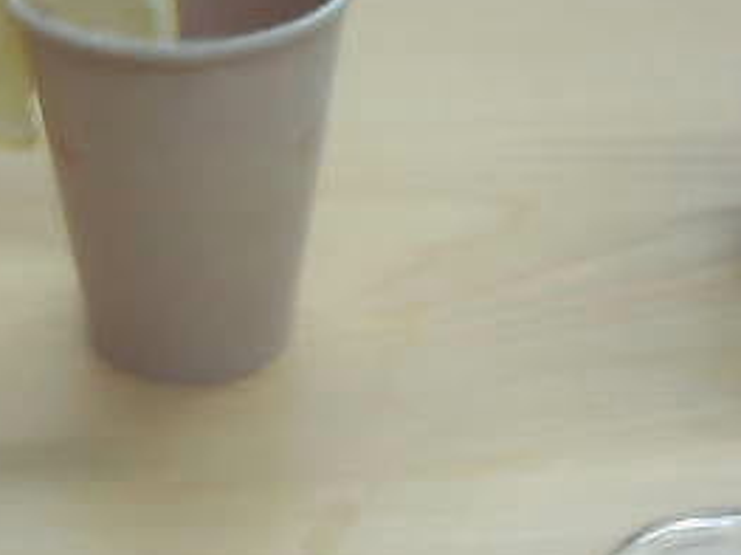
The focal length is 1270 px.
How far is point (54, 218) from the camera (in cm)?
37.0
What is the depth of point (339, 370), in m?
0.315
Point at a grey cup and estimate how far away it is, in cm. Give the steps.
Location: (184, 142)
Endpoints: (44, 113), (315, 164)
Size in the image = √((315 - 44)² + (164 - 113)²) = 276 px
Real size ≈ 6.0 cm
Distance = focal length × real size / size in the image = 1270 × 6.0 / 276 = 27.6 cm
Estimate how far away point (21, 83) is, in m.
0.268
